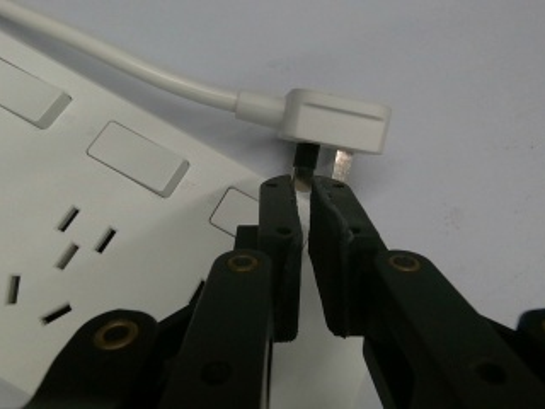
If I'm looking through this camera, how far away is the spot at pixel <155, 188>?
11.4 cm.
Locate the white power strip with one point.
<43, 196>
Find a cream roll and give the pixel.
I don't see any cream roll in this image.
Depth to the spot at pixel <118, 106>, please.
12.2 cm.
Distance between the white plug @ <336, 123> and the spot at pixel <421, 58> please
8.4 cm.
